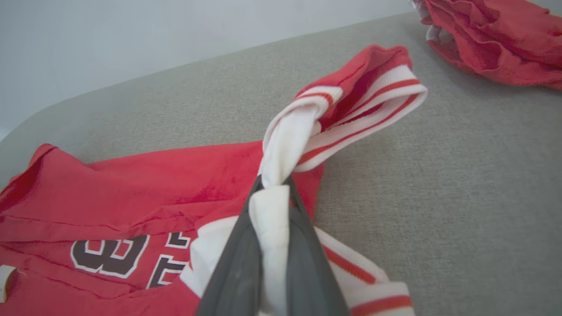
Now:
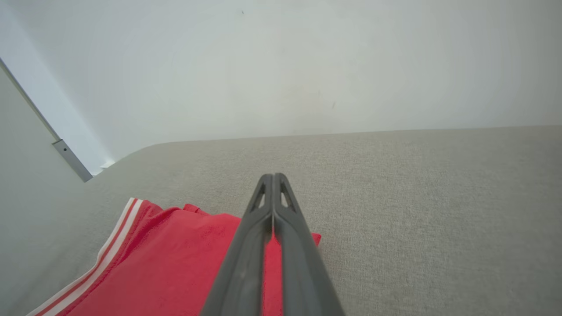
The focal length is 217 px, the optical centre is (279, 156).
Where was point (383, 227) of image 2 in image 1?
[217, 125]
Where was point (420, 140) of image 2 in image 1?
[278, 45]
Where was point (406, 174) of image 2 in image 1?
[252, 77]
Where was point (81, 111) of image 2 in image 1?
out of view
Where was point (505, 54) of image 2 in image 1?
out of view
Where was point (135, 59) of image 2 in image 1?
out of view
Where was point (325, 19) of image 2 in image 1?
out of view
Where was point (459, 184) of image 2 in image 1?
[289, 77]
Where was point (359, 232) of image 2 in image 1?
[197, 133]
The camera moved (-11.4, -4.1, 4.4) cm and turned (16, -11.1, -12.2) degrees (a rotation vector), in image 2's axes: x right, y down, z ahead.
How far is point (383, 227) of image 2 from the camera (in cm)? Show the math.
Match in image 1: (217, 125)
Lens distortion: small
Corrected for the turn = (217, 125) rotated by (-16, 11.1, 12.2) degrees = (262, 178)
Parallax in x = 262 - 383 = -121 px
Pixels from centre = 262 - 279 = -17 px
Depth = (focal length * move right - pixels from centre * move ahead) / parallax = (217 * (-11.4) - (-17) * 4.4) / (-121) = (-2473.8 - (-74.8)) / (-121) = -2399 / (-121) = 19.8 cm
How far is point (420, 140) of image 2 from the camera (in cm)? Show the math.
Match in image 1: (278, 45)
Lens distortion: small
Corrected for the turn = (278, 45) rotated by (-16, 11.1, 12.2) degrees = (335, 118)
Parallax in x = 335 - 420 = -85 px
Pixels from centre = 335 - 279 = 56 px
Depth = (focal length * move right - pixels from centre * move ahead) / parallax = (217 * (-11.4) - 56 * 4.4) / (-85) = (-2473.8 - 246.4) / (-85) = -2720.2 / (-85) = 32.0 cm
